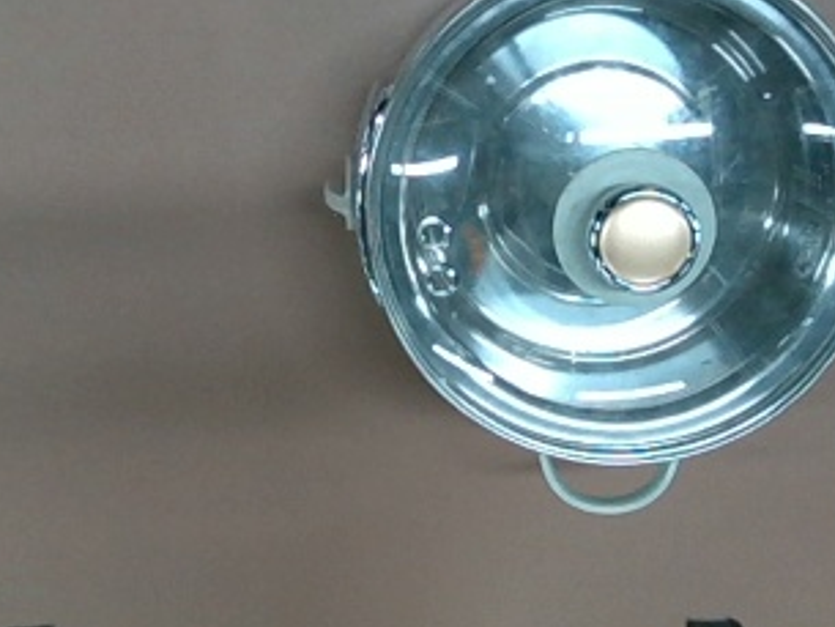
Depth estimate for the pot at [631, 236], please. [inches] 17.3
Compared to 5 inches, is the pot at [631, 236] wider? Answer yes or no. Yes
